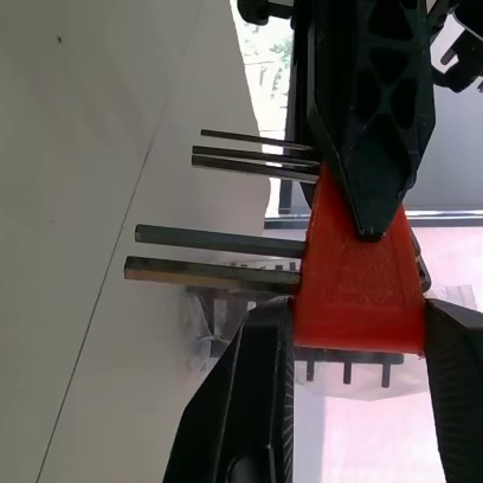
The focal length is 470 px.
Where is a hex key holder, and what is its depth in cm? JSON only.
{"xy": [358, 283], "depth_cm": 9.6}
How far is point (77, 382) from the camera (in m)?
0.287
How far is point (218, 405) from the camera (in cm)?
6.8
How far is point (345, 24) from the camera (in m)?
0.092
